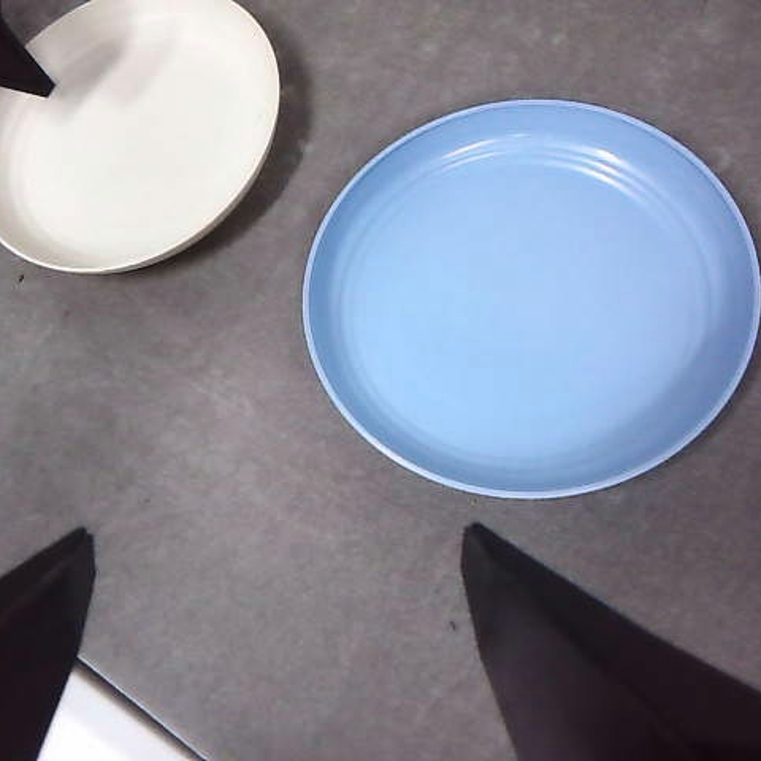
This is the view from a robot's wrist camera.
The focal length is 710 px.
Query: For someone standing in front of the camera and facing it, is the white plate at column 103, row 175 to their left or right?
Result: Right.
Query: Hooking the white plate at column 103, row 175 and towing it rightward across the picture would take it which way, toward the centre or away from the centre?
Result: Toward the centre.
Query: To set a cup down as far from the blue plate at column 535, row 289 as possible, which side of the image should it go on, left or right?
Result: Left.
Query: Placing a thin print of this photo face down on a lightbox and looking down through the paper, which side would the blue plate at column 535, row 289 appear on: right or left?
Result: Left.
